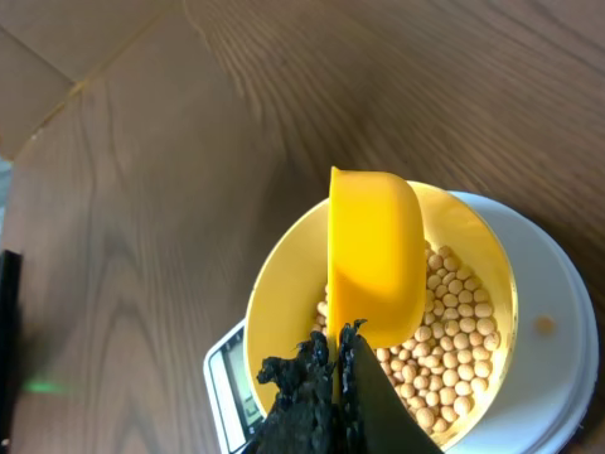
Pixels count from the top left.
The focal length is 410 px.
[request] Compared with panning left, does panning the camera right carry more or less chance of the scale at (x=530, y=423) blocking the middle of the view? Return JSON.
[reply] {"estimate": "more"}
[request] Is the left half of the image free of the part of the scale at (x=530, y=423)? Return JSON.
[reply] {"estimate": "yes"}
